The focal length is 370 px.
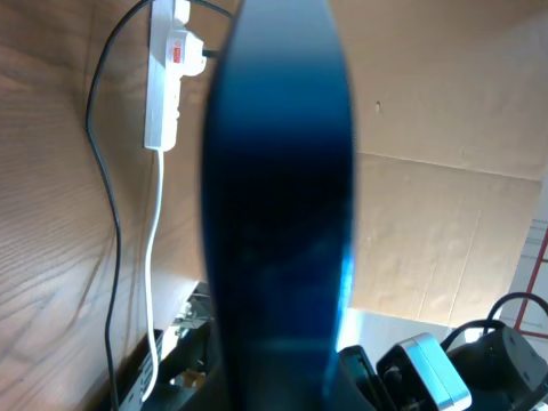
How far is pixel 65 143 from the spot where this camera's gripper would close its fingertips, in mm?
314

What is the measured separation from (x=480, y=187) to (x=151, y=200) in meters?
0.753

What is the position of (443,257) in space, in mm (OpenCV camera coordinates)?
(431, 132, 925)

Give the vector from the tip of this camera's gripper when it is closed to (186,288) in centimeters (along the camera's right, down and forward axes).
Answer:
(-20.4, 15.8, 77.2)

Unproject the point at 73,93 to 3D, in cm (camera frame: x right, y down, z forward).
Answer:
(-17.7, -9.9, 33.2)

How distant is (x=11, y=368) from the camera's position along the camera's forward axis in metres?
0.308

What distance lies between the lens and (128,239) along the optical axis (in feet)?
1.630

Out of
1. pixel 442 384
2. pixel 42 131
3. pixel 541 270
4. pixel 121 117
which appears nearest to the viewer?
pixel 442 384

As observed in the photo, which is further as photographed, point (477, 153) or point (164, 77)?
point (477, 153)

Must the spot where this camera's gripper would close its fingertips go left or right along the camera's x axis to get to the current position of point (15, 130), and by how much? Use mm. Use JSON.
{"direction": "left", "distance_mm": 188}

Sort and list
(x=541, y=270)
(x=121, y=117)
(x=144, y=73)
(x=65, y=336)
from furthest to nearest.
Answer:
(x=541, y=270) > (x=144, y=73) > (x=121, y=117) > (x=65, y=336)

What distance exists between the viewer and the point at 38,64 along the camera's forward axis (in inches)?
11.12

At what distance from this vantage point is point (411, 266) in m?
0.940

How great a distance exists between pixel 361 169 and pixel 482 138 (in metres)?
0.287

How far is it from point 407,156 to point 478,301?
426mm

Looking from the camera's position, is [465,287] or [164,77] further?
[465,287]

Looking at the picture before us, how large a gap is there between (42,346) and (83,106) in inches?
8.88

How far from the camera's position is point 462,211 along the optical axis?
2.940 ft

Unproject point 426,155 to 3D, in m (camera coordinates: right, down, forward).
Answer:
(0.368, -0.119, 0.881)

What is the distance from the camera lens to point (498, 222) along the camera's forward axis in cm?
88.9

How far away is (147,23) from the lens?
17.60 inches

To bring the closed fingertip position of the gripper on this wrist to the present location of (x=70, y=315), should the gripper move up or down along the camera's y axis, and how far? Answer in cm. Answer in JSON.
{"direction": "down", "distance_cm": 7.9}

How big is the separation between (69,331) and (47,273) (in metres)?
0.087

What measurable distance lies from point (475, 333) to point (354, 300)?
70.7 cm

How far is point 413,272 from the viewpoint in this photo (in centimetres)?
94.3

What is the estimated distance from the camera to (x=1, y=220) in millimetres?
273

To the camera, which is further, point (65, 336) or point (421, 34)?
point (421, 34)
